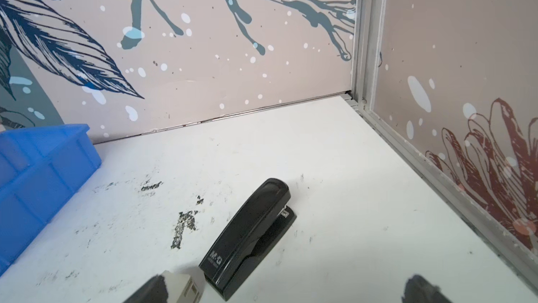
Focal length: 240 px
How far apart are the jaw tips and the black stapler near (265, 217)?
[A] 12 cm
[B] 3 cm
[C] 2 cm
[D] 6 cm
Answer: A
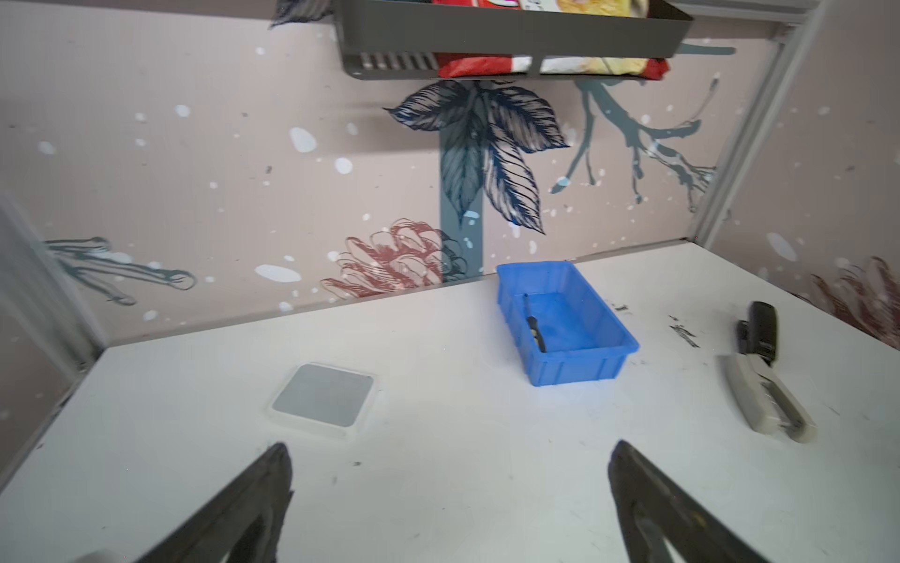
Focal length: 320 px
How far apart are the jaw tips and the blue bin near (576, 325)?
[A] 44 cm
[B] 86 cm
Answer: A
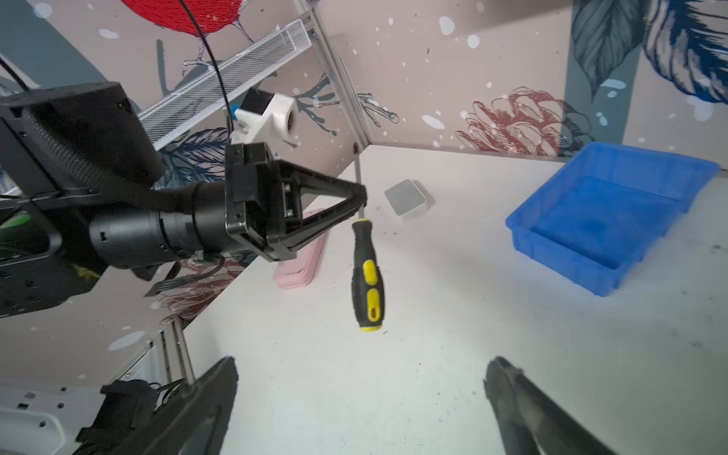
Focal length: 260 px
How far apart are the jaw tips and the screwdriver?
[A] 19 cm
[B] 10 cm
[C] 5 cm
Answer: B
